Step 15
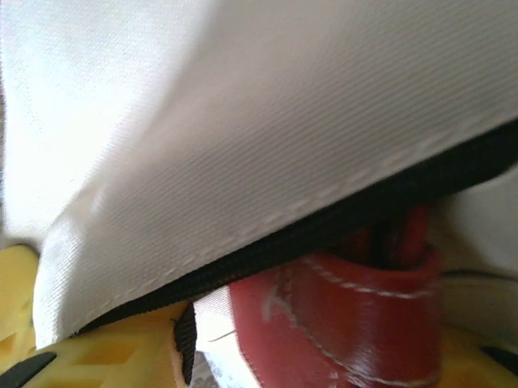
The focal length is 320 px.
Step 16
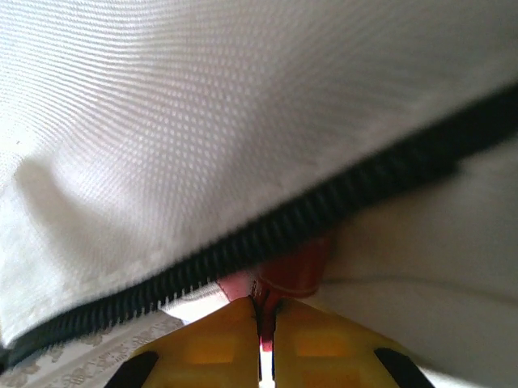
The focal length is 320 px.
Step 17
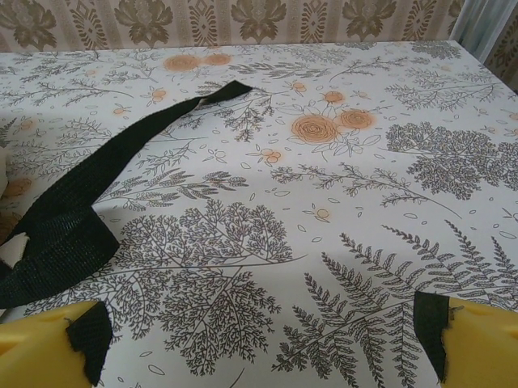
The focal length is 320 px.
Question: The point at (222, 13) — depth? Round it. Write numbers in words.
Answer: thirty-nine centimetres

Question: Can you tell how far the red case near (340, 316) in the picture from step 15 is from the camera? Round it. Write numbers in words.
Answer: six centimetres

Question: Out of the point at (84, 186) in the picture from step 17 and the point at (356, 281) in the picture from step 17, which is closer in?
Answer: the point at (356, 281) in the picture from step 17

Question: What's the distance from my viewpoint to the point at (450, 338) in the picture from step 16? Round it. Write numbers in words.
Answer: seven centimetres

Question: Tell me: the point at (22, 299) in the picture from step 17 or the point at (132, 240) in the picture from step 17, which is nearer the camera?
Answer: the point at (22, 299) in the picture from step 17

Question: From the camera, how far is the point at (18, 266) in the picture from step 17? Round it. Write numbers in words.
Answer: fifteen centimetres

